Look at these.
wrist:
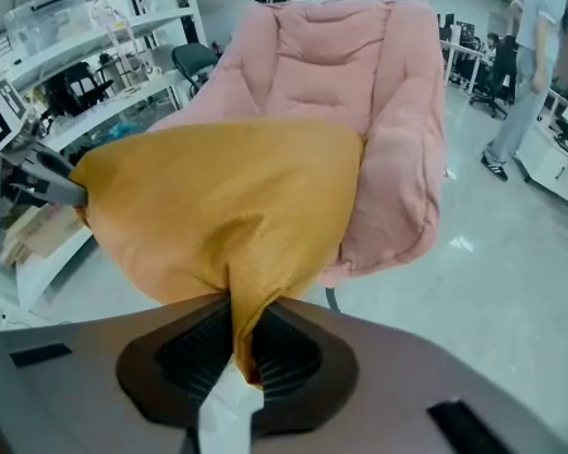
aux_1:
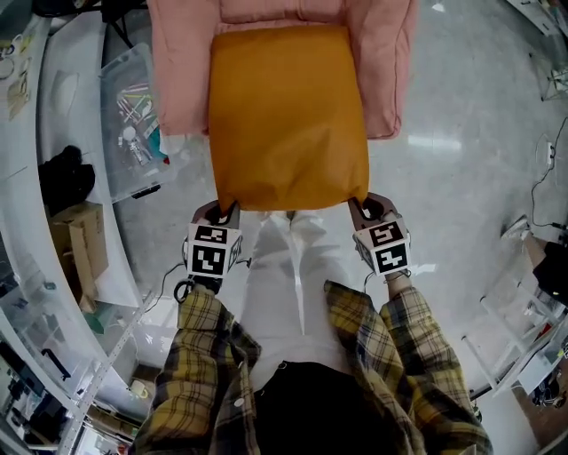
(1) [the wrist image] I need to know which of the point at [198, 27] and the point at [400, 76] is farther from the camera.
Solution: The point at [198, 27]
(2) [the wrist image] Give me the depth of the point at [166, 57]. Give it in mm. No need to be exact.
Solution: 822 millimetres
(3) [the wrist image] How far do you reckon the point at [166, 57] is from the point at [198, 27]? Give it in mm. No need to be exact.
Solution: 319 millimetres
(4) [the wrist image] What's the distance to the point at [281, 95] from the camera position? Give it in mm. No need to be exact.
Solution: 556 millimetres
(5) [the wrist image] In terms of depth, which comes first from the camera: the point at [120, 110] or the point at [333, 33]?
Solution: The point at [333, 33]
